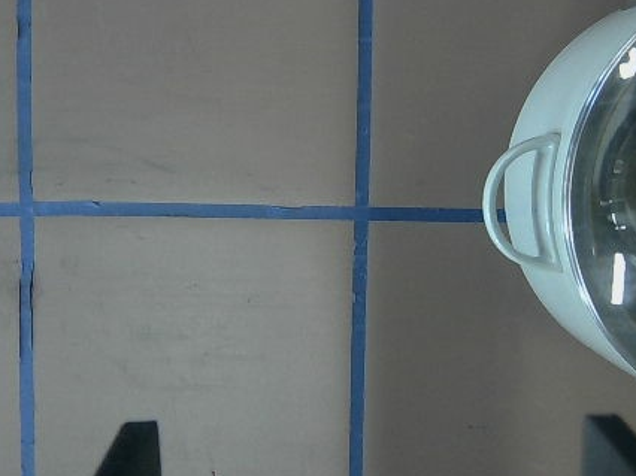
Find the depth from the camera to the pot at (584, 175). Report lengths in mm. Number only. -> 356
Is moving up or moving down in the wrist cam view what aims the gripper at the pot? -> up
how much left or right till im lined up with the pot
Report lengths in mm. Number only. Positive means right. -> +128
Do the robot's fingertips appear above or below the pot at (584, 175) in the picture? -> below
